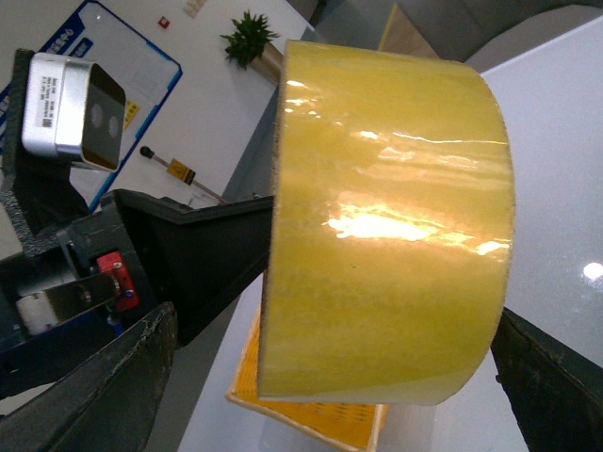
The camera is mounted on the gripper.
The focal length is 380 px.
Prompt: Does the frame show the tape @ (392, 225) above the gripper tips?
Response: yes

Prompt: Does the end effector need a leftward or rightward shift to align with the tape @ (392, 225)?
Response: right

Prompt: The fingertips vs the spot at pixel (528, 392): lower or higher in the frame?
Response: higher

